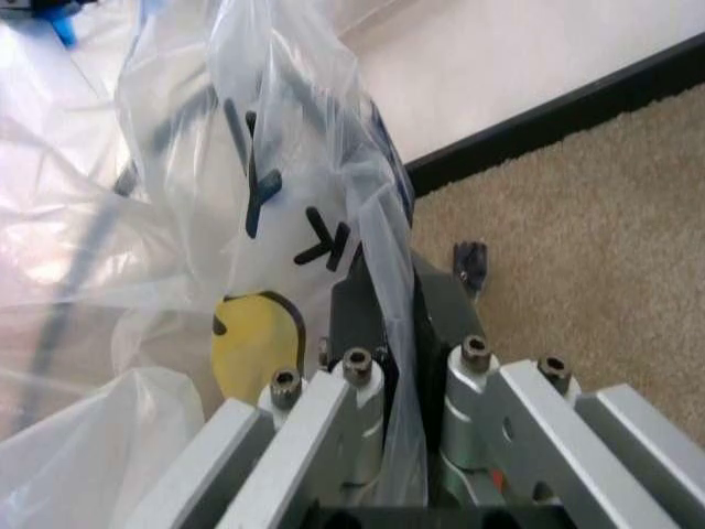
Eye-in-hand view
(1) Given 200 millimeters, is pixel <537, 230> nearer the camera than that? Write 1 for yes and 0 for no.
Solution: 0
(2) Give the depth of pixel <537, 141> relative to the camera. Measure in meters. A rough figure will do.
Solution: 0.46 meters
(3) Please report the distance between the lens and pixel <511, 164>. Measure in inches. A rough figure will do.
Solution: 19 inches
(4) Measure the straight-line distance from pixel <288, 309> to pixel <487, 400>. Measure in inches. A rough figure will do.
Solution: 4 inches
